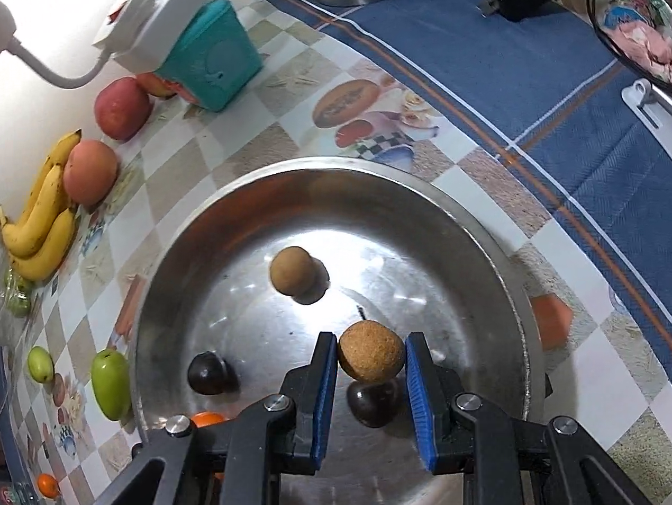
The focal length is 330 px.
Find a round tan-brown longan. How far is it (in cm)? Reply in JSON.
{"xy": [370, 349], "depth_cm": 11.0}
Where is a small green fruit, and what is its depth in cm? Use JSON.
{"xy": [108, 371], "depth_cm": 17.5}
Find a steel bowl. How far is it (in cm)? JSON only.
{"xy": [408, 260], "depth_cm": 17.2}
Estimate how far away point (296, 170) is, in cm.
16.9
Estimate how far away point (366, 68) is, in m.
0.222
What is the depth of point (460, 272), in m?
0.151
